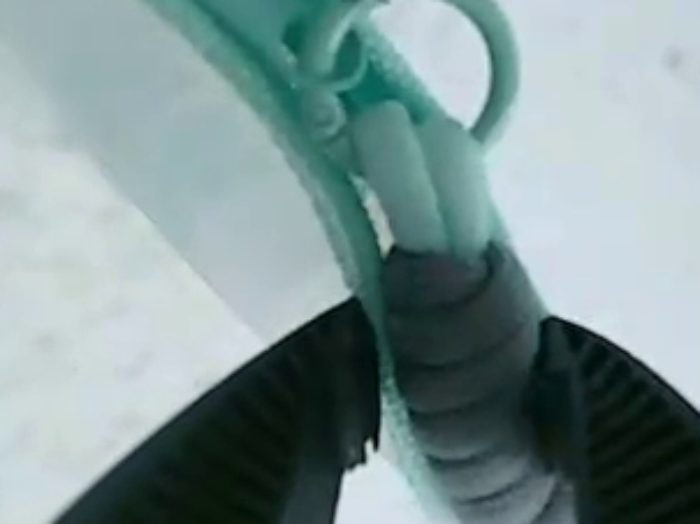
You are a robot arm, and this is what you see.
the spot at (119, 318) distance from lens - 30.5 centimetres.
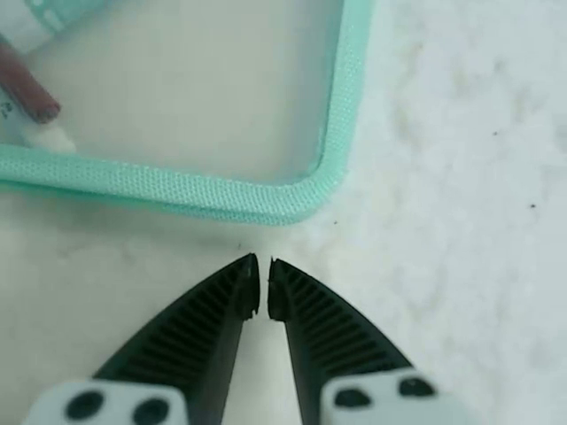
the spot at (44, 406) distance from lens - 7.2 centimetres.
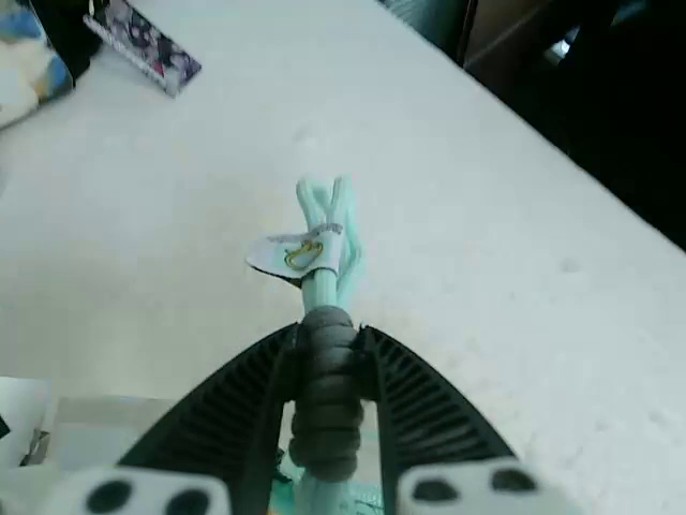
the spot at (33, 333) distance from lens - 35.6 centimetres.
